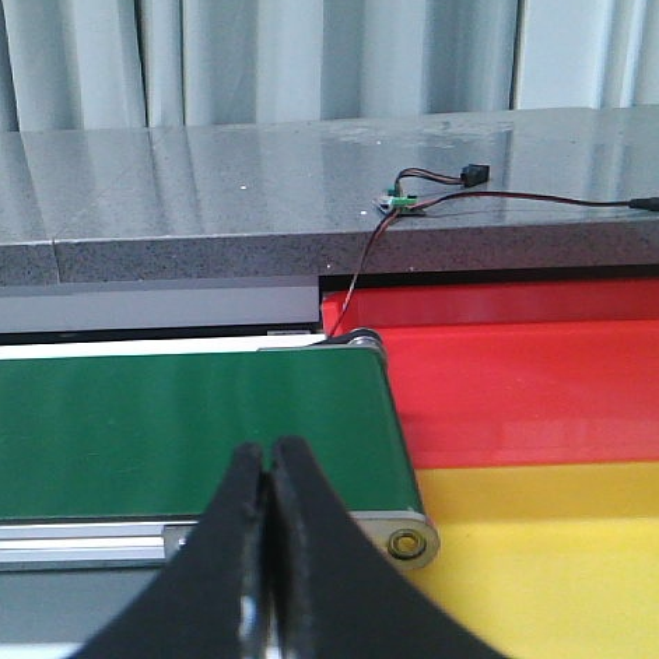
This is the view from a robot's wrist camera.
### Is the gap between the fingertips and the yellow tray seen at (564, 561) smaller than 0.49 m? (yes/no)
yes

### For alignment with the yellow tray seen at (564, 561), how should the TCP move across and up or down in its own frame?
right 0.146 m and down 0.169 m

